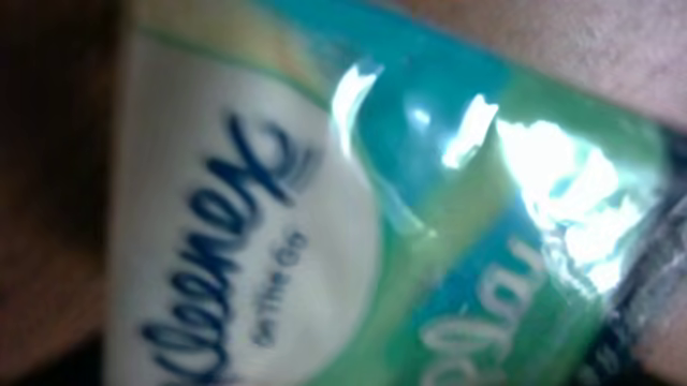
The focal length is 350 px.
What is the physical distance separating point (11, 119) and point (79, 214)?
24mm

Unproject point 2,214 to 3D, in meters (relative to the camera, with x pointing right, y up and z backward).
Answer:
(-0.080, -0.005, -0.080)

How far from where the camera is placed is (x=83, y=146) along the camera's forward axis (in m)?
0.08

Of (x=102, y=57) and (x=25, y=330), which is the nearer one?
(x=102, y=57)

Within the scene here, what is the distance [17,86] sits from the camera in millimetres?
70

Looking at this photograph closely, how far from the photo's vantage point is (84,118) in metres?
0.07

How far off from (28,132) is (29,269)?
0.120ft

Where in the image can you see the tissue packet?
(268,214)

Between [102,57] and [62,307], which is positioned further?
[62,307]

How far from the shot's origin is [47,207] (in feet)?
0.27

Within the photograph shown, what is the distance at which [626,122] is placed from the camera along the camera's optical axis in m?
0.10

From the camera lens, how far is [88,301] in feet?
0.31

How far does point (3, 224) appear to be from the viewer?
8.1cm

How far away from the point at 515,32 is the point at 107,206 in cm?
10.6

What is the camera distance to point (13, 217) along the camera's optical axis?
0.265 ft

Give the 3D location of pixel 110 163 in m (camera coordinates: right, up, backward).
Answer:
(-0.054, 0.007, -0.079)
